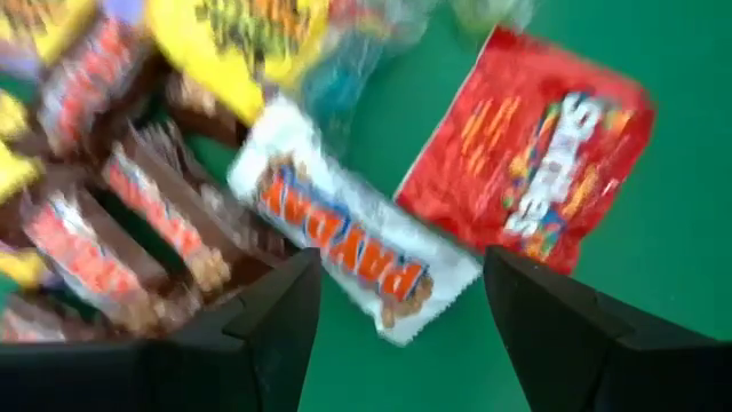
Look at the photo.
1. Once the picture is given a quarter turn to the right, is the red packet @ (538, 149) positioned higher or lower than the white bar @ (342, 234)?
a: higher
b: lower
b
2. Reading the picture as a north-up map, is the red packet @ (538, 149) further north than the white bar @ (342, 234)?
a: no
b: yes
b
